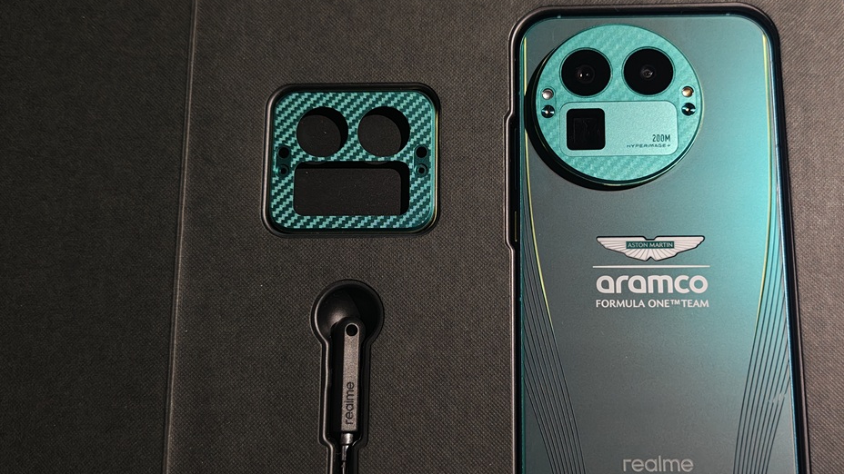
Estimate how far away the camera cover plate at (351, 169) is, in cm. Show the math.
Edge pixels: (267, 160), (436, 160)
Physical size ≈ 5.1 cm
Apparent size = 436 − 267 = 169 px
Focal length ≈ 770 px
Depth = focal length × physical size / apparent size = 770 × 5.1 / 169 = 23.2 cm
